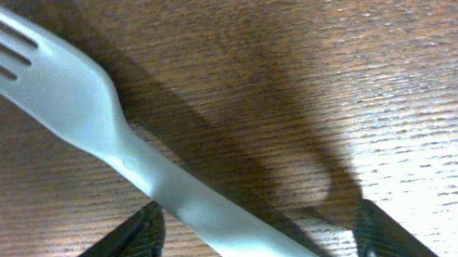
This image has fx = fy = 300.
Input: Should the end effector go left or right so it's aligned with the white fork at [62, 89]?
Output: left
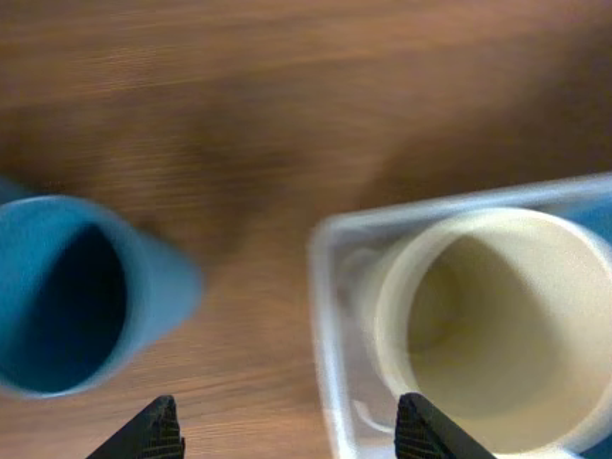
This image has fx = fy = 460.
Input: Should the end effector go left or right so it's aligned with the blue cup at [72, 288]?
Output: left
